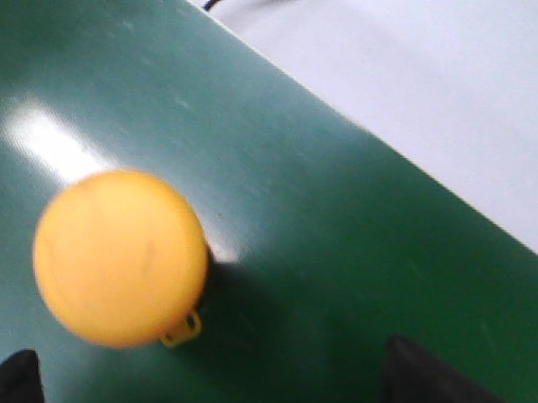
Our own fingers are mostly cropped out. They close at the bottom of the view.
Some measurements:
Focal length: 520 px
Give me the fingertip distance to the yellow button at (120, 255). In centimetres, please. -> 3.7 centimeters
